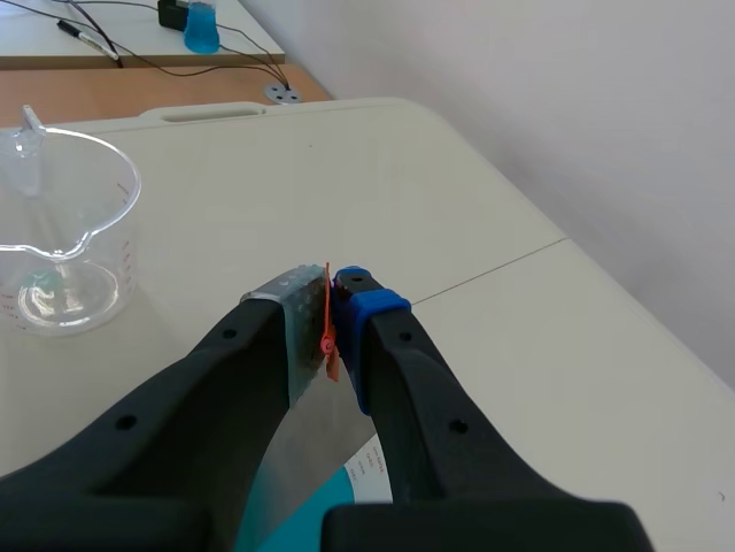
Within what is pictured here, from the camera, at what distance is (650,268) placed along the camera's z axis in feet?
1.789

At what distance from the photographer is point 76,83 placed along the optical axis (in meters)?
0.725

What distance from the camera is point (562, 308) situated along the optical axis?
0.391m

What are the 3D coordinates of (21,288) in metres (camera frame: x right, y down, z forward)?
(-0.173, 0.007, 0.217)

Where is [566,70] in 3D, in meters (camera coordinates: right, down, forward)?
(0.239, -0.252, 0.555)

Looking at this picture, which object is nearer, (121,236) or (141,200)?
(121,236)

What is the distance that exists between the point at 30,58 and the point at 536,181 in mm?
827

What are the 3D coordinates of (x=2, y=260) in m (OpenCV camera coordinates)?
(-0.162, -0.005, 0.193)

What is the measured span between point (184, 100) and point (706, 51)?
2.457ft

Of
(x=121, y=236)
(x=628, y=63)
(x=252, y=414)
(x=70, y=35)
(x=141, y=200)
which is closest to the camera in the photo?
(x=252, y=414)

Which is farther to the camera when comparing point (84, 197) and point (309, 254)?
point (309, 254)

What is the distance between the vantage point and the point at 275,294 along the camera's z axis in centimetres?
10.4

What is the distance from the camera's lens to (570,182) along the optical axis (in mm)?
595

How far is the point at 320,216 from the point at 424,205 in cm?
10.6

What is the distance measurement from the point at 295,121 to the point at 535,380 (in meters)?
0.331

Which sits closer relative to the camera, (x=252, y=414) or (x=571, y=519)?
(x=571, y=519)

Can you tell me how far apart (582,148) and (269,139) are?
39.2 centimetres

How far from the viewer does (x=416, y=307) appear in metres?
0.345

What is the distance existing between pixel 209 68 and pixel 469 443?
976 millimetres

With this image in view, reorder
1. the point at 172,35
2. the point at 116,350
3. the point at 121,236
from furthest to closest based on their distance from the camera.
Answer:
the point at 172,35 → the point at 116,350 → the point at 121,236

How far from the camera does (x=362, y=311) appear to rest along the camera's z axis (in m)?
0.099

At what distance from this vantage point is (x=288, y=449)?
0.821ft

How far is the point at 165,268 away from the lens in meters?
0.305
